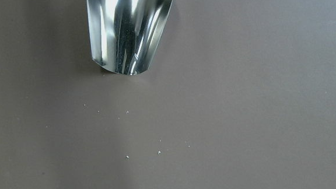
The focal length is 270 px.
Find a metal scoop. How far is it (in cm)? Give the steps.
Position in the image: (129, 7)
Edge pixels: (87, 6), (171, 6)
Size in pixels = 171 − 87 = 84 px
Real size ≈ 9.3 cm
Distance from the camera = focal length × real size ÷ size in pixels = 270 × 9.3 ÷ 84 = 29.9 cm
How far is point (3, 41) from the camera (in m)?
0.334
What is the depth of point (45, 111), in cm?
33.3
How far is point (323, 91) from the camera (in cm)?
33.6
